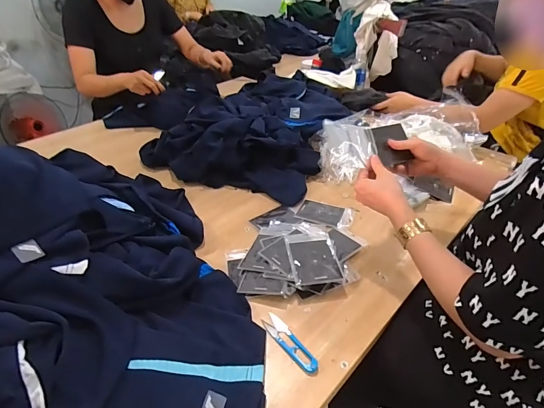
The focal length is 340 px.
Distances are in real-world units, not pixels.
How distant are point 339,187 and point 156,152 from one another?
506 mm

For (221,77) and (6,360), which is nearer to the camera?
(6,360)

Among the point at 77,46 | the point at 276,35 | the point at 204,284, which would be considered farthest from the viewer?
the point at 276,35

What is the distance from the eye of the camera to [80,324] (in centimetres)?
43.1

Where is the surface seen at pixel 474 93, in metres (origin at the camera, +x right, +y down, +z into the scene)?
(0.715, -0.390, 1.202)

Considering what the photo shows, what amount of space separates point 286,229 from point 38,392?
1.569 ft

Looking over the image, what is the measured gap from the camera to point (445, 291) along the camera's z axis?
1.573ft

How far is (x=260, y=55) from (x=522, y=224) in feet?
5.132

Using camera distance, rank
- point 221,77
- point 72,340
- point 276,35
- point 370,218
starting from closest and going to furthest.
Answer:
point 72,340 → point 370,218 → point 221,77 → point 276,35

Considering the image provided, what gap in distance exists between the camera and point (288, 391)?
0.492 meters

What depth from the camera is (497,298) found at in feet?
1.197

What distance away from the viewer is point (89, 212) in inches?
22.88

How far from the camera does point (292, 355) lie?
1.730 ft

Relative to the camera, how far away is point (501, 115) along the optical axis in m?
1.000

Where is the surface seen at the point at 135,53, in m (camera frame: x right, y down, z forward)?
(-0.532, -0.588, 1.348)

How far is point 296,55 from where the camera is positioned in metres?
2.118

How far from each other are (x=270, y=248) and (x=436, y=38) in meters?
1.279

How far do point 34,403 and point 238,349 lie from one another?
0.251 metres

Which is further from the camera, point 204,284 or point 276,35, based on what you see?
point 276,35

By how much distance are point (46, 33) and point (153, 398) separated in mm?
2490

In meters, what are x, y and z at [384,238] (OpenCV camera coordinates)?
(0.236, 0.072, 0.722)

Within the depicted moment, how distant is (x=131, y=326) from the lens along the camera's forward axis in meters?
0.477

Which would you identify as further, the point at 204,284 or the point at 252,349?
the point at 204,284
